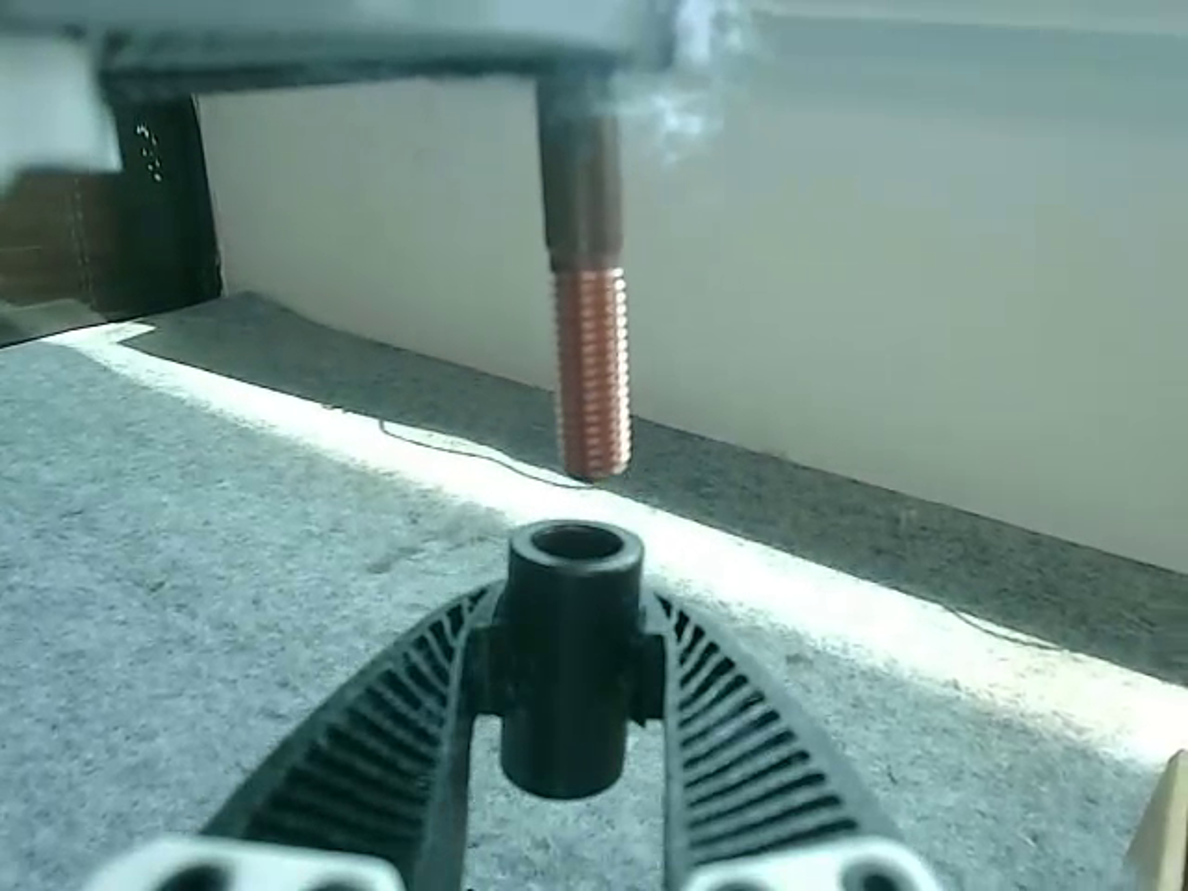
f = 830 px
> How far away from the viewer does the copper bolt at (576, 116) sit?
Approximately 11.0 cm.
